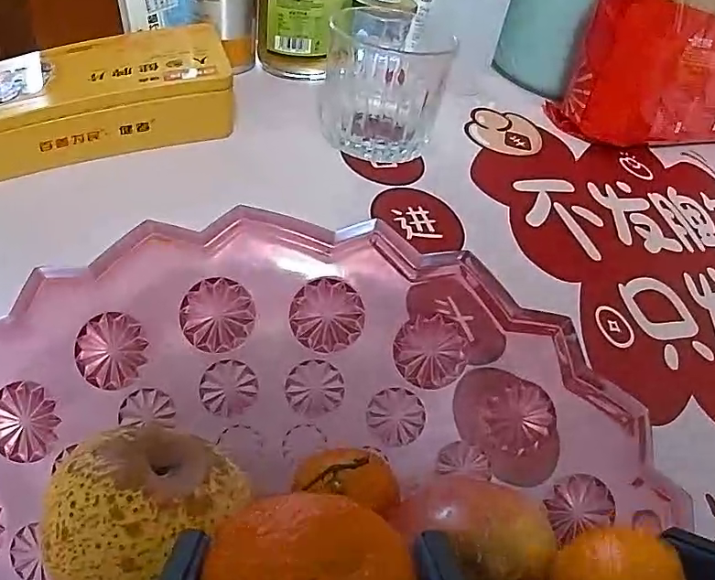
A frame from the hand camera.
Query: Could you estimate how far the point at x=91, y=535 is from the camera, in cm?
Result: 12.9 cm
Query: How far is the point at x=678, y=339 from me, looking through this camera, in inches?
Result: 12.5 in
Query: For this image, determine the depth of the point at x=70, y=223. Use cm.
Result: 29.9 cm
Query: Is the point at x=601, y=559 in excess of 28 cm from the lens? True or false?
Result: false
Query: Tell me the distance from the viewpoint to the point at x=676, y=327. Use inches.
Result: 12.7 in
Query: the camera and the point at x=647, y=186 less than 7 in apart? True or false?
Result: false
